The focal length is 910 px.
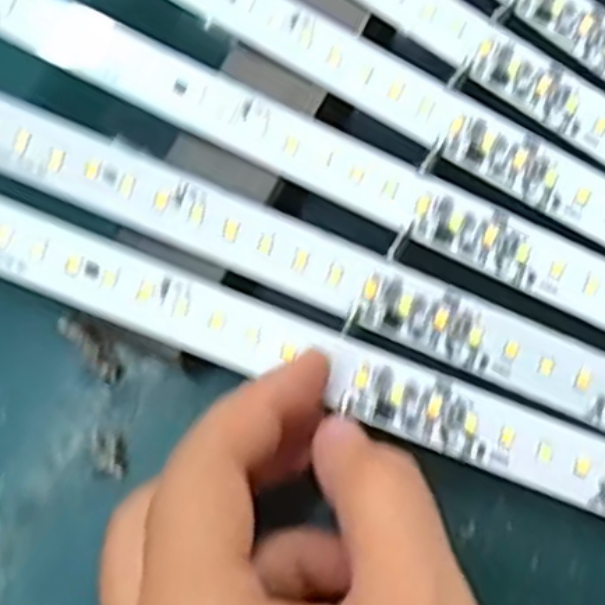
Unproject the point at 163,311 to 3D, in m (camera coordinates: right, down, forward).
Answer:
(-0.036, 0.002, 0.239)

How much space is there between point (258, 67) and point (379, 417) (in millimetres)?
103

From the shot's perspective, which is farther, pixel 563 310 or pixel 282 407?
pixel 563 310

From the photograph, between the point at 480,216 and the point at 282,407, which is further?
the point at 480,216

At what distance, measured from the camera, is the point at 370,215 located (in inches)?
9.71

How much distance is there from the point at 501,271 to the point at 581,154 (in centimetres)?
4.2

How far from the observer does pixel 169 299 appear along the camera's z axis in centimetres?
24.0

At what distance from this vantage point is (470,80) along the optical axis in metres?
0.26

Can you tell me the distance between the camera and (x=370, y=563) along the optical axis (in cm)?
18.8

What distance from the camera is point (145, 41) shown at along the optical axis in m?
0.26

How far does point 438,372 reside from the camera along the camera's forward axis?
0.785 ft

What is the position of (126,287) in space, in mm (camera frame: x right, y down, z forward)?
(-46, -4, 239)

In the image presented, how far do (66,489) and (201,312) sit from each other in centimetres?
6.0

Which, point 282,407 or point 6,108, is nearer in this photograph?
point 282,407

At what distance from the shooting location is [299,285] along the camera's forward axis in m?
0.24

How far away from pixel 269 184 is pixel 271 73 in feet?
0.11

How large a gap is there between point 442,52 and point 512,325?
81 millimetres

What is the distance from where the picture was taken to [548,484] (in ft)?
0.76

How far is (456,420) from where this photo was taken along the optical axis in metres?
0.24

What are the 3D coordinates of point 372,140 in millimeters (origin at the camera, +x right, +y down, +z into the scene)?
(20, -46, 252)

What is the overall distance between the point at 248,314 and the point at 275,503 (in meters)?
0.05
